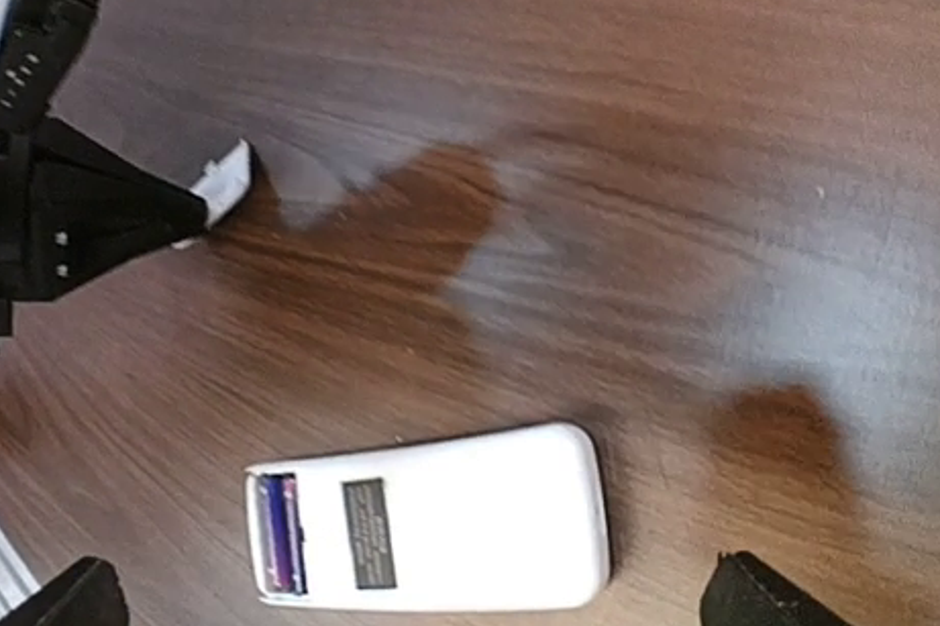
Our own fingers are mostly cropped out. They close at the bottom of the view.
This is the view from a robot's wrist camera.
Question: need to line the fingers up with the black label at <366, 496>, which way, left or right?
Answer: left

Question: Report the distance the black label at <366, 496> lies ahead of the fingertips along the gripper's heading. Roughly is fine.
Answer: 10 centimeters

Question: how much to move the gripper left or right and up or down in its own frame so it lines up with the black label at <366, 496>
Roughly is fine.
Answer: left: 1 centimeter; down: 7 centimeters

